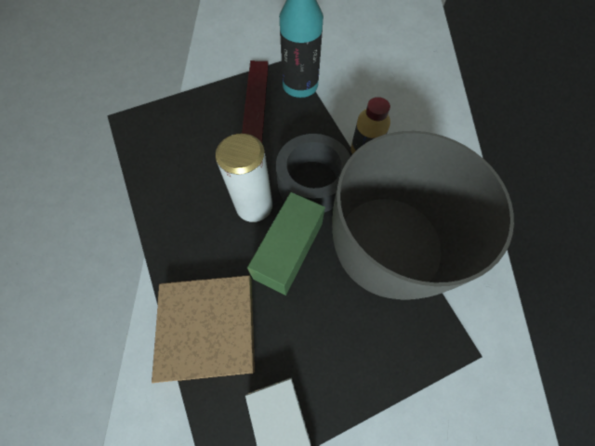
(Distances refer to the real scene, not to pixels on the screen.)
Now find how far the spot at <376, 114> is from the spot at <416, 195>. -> approx. 4.9 inches
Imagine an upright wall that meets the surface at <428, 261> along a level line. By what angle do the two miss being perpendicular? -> approx. 0 degrees
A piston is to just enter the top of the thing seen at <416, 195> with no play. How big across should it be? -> approx. 6.6 inches
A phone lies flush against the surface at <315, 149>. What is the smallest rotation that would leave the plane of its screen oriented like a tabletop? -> approx. 90 degrees
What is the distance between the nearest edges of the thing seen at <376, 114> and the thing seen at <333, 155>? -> approx. 1.2 inches
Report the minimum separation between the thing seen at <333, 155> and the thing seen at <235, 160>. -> approx. 0.6 inches
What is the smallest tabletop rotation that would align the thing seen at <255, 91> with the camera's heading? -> approx. 1 degree
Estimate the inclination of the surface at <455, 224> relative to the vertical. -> approx. 10 degrees
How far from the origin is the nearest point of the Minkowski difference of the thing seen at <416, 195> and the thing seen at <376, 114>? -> approx. 2.2 inches
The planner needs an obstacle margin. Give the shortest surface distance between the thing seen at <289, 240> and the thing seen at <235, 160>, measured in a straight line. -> approx. 1.0 inches
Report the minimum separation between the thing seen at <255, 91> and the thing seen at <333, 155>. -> approx. 2.0 inches
